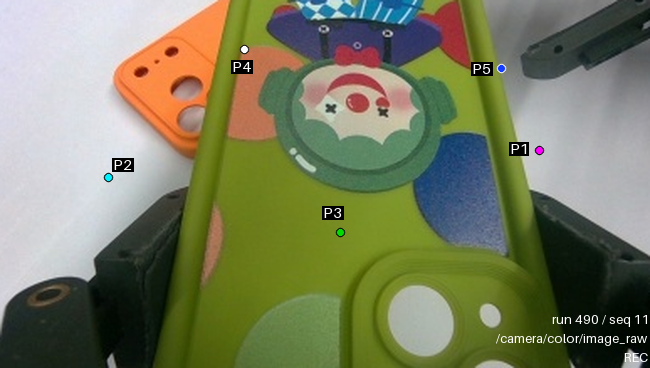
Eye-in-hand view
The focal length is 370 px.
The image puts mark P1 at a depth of 0.21 m.
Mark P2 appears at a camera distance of 0.18 m.
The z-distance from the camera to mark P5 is 0.23 m.
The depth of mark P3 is 0.07 m.
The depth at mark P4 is 0.09 m.
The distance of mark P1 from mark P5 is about 0.06 m.
